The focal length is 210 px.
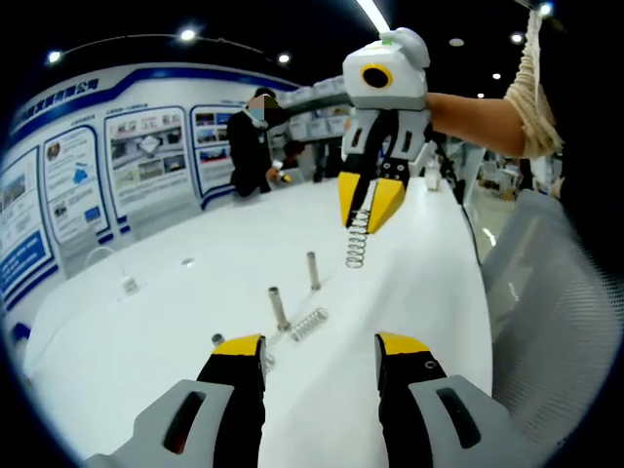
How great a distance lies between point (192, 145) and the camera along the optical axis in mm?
1831

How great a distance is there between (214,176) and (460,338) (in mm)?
2552

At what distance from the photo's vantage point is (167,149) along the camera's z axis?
5.207ft

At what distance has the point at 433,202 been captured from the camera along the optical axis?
715 mm

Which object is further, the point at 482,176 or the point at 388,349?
the point at 482,176

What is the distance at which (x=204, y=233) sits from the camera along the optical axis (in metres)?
0.661

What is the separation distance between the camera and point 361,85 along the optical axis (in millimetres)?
148

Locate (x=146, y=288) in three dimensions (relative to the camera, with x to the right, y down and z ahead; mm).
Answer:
(-371, 108, 334)

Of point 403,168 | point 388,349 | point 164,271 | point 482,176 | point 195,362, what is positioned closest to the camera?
point 388,349

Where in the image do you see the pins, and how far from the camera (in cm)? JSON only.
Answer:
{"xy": [278, 307], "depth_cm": 21.6}

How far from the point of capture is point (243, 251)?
1.539 ft

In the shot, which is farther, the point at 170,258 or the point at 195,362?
the point at 170,258

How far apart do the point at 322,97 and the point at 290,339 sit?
2.734m

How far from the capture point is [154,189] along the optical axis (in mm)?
1564

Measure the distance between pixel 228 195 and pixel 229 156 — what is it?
498 mm

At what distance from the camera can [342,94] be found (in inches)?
80.48

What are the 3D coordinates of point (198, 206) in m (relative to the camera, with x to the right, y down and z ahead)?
(-0.662, -0.186, 1.029)

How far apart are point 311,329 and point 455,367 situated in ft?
0.557
